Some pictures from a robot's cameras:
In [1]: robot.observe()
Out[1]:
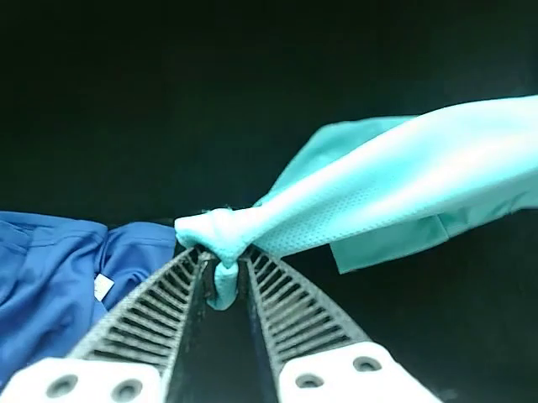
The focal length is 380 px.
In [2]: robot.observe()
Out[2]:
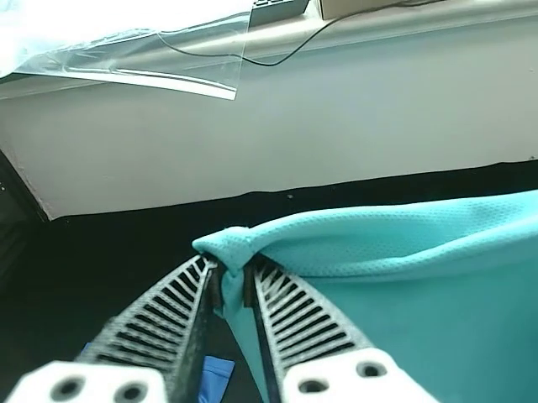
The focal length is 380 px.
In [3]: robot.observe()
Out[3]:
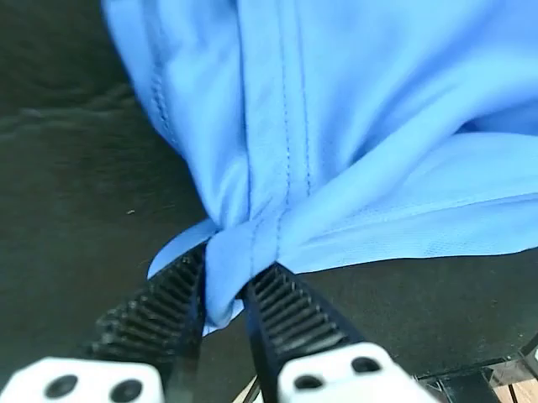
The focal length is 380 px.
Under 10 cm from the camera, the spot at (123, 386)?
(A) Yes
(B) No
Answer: A
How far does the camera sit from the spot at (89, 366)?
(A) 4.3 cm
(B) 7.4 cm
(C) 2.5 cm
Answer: B
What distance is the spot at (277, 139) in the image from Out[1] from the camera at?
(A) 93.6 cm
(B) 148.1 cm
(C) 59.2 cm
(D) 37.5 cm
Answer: D
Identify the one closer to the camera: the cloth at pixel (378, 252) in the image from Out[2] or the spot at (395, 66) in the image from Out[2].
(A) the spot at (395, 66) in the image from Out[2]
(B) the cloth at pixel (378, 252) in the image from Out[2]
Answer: B
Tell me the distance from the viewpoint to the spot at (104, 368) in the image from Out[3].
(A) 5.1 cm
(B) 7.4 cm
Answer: B
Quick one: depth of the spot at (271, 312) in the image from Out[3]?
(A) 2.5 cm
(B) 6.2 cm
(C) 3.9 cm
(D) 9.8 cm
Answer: D
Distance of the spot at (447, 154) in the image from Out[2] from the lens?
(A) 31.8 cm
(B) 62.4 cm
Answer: B
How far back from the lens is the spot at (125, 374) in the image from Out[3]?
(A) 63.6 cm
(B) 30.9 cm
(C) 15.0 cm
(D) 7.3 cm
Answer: D
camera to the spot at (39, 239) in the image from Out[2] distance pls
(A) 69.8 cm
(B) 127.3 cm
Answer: A
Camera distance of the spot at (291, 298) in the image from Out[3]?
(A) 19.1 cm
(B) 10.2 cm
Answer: B
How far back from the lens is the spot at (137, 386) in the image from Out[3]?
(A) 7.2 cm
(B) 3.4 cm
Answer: A
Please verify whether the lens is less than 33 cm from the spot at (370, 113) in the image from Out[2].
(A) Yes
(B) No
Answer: B
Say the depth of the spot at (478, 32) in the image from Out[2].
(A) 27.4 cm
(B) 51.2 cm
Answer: B
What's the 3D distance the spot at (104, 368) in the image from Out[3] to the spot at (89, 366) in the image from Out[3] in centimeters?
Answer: 0.3 cm
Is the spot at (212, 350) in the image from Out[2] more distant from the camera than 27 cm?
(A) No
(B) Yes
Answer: B
